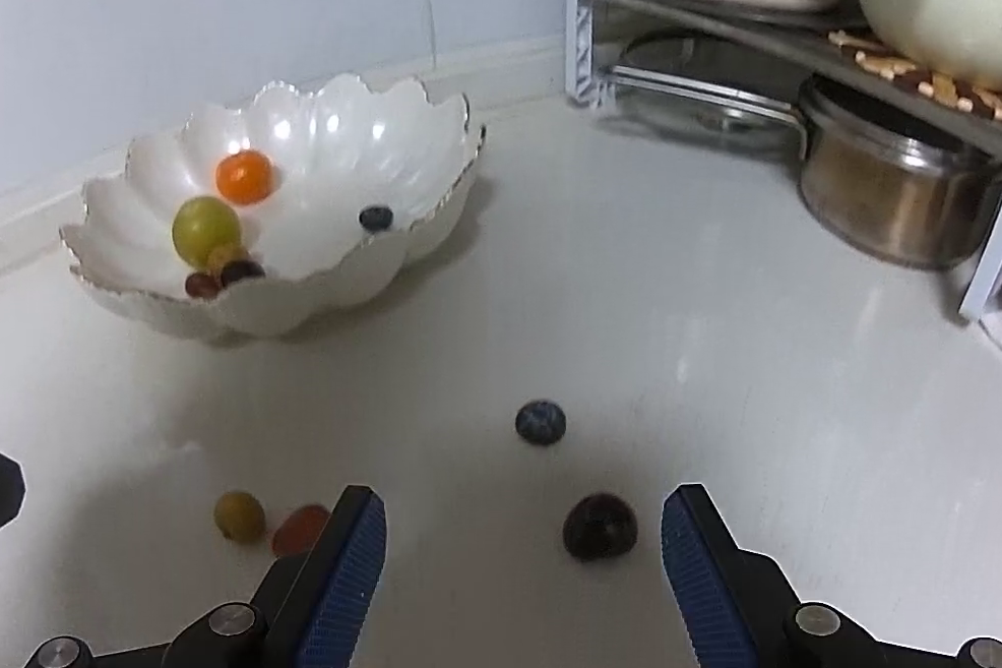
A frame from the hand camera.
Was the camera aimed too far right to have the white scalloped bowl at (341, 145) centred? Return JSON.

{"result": "yes"}

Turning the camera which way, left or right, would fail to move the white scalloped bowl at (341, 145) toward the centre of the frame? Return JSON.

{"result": "right"}

